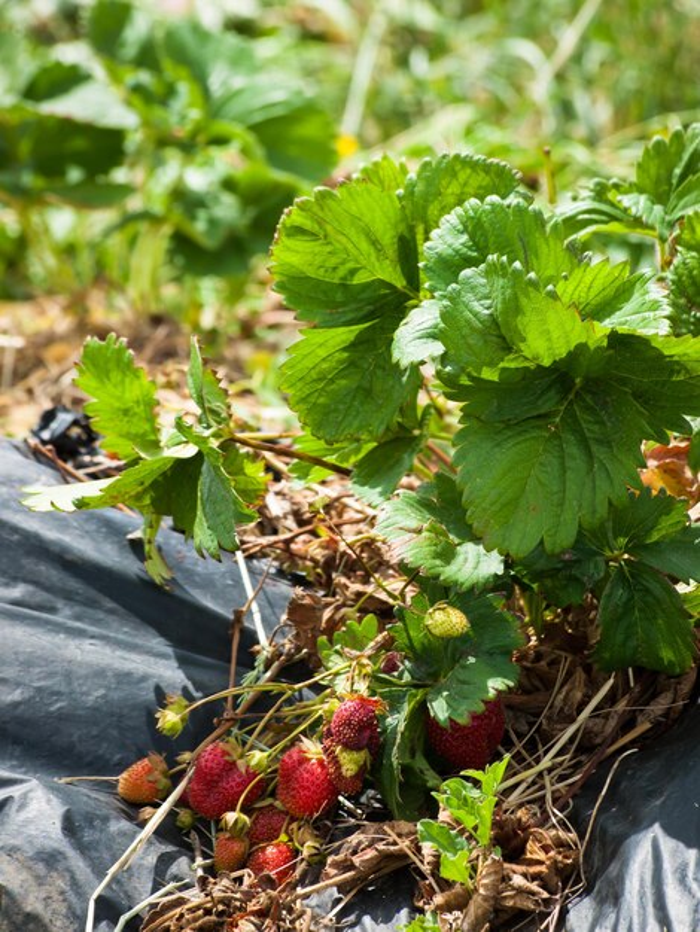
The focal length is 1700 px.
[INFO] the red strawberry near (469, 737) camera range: 63.1cm
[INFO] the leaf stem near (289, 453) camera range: 68.7cm
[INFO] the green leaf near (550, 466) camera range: 60.3cm
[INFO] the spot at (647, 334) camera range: 58.9cm
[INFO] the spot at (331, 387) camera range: 66.8cm
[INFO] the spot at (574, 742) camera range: 65.0cm
